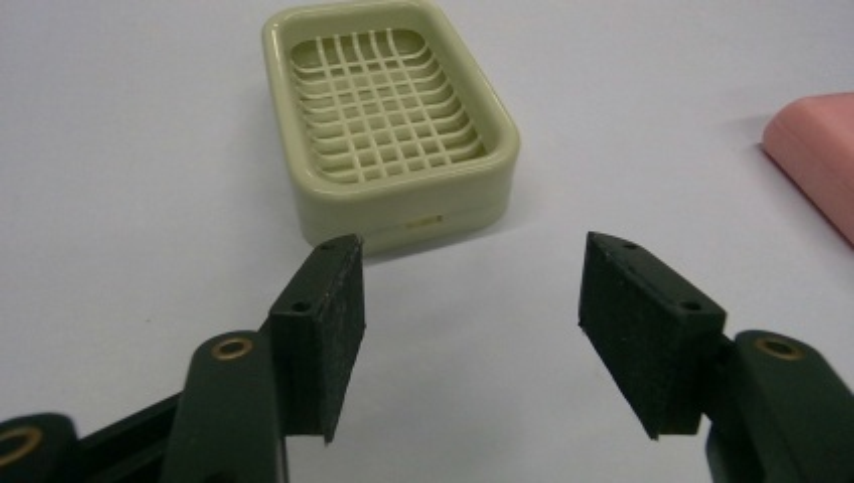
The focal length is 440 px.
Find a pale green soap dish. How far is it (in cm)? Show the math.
Pixel: (401, 135)
Edges: (282, 141), (495, 96)
Size in the image = √((495 - 282)² + (141 - 96)²) = 218 px
Physical size ≈ 8.2 cm
Depth = focal length · physical size / size in the image = 440 · 8.2 / 218 = 16.6 cm
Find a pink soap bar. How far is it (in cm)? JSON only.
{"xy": [808, 137], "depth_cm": 18.7}
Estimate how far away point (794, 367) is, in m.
0.060
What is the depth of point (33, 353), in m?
0.137
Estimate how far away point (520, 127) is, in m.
0.211
